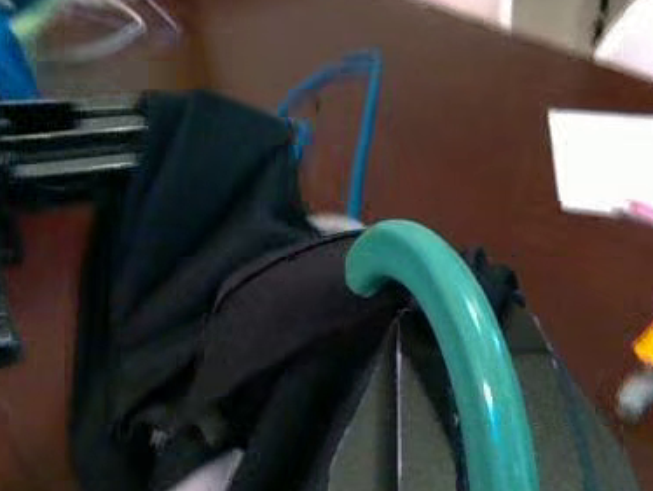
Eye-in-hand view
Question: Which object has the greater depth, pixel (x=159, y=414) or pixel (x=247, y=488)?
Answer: Pixel (x=159, y=414).

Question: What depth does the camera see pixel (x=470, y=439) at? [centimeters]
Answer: ~6.8 cm.

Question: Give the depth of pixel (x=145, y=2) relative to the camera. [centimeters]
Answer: ~79.7 cm.

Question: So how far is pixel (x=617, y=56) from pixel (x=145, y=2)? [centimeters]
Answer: ~52.9 cm.

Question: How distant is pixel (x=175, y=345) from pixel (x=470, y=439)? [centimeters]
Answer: ~12.3 cm.

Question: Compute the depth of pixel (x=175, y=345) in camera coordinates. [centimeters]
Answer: ~18.0 cm.

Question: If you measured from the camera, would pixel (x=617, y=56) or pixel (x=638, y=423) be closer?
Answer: Pixel (x=638, y=423).

